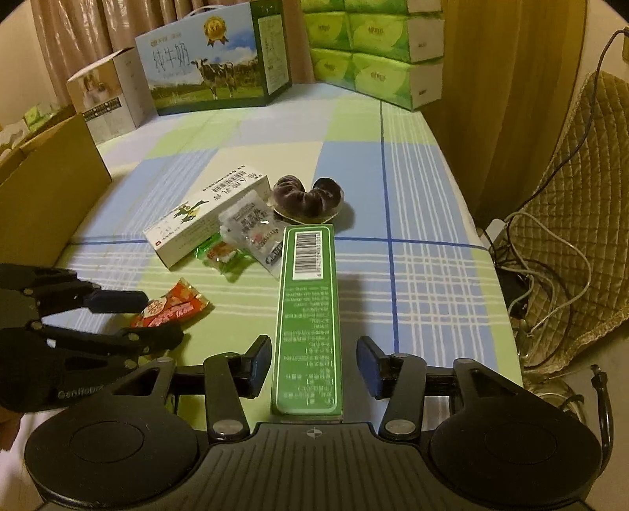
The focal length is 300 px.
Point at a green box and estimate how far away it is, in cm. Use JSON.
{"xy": [306, 377], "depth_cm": 10.8}
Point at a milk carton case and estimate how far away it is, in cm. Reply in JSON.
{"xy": [219, 57], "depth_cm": 39.1}
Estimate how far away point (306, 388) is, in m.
0.104
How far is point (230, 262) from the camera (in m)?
0.234
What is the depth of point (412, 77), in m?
0.360
